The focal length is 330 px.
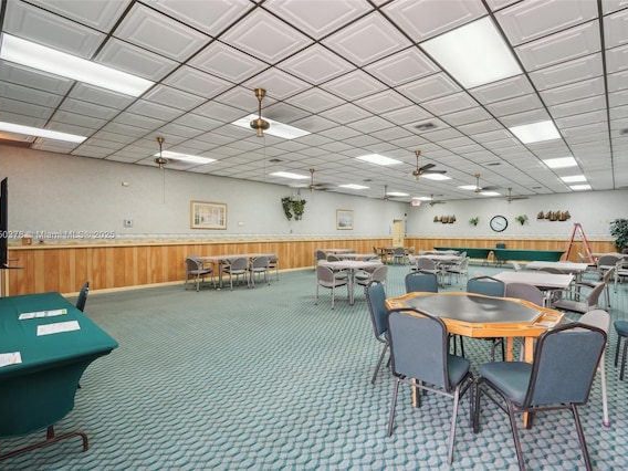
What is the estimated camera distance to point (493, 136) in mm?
5829

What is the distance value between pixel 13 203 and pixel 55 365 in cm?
727

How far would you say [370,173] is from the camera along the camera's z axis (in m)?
9.51

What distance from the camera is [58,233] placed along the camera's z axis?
7454 millimetres

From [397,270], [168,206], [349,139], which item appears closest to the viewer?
[349,139]

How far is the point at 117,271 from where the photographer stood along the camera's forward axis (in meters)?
8.13

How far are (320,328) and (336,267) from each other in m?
2.12

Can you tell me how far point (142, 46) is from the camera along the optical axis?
322 centimetres

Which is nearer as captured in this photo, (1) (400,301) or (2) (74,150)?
(1) (400,301)

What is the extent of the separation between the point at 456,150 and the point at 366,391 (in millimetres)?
5762

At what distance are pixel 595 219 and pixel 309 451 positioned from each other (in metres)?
16.2

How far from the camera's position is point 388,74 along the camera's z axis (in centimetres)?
363

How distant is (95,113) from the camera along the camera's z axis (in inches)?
196

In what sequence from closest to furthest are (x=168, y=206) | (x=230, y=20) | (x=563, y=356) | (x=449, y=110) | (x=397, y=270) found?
(x=563, y=356) < (x=230, y=20) < (x=449, y=110) < (x=168, y=206) < (x=397, y=270)

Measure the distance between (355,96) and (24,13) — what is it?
3269 mm

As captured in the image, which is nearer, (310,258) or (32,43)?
(32,43)

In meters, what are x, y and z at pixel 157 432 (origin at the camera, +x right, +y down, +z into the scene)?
(-1.12, 1.42, 2.39)

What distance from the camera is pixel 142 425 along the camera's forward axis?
2493 millimetres

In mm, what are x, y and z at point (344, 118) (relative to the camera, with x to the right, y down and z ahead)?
(484, -1821, 5065)

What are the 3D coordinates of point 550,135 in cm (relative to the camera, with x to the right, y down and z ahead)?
(429, -182, 573)

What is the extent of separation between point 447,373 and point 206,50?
3.51 metres

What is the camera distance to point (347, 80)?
3.80 m

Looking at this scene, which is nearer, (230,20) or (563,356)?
(563,356)
